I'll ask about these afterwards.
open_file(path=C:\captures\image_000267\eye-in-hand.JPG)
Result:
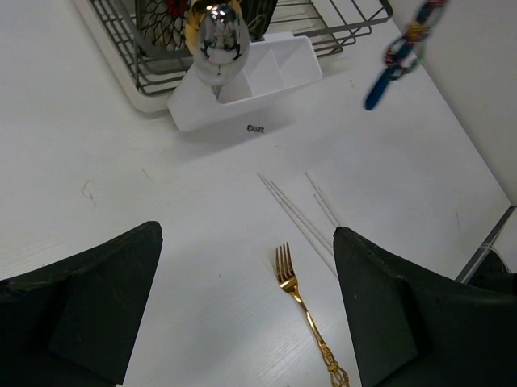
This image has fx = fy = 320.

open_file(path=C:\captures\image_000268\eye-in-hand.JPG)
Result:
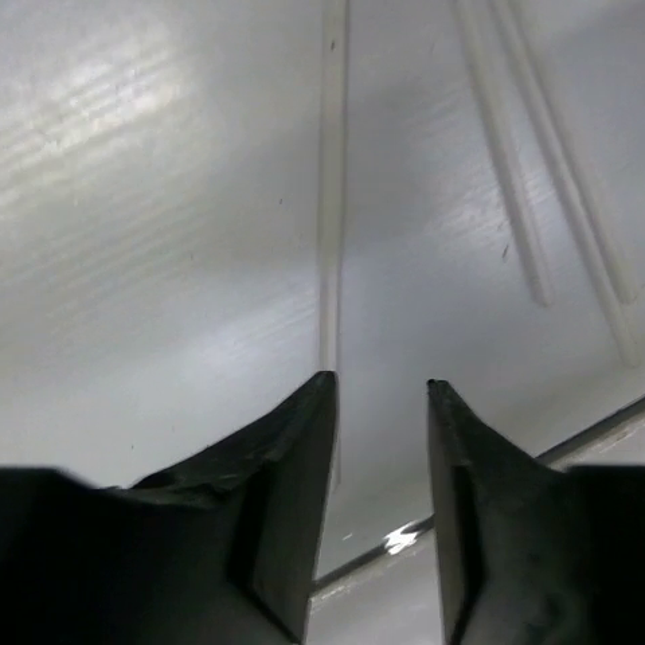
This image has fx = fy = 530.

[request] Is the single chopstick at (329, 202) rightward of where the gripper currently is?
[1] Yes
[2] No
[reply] [2]
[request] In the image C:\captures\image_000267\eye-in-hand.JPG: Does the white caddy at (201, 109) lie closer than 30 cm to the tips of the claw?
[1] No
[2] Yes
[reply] [2]
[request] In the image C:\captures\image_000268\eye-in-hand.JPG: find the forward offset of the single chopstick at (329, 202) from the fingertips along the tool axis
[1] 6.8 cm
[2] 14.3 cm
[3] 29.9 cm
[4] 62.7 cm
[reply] [1]
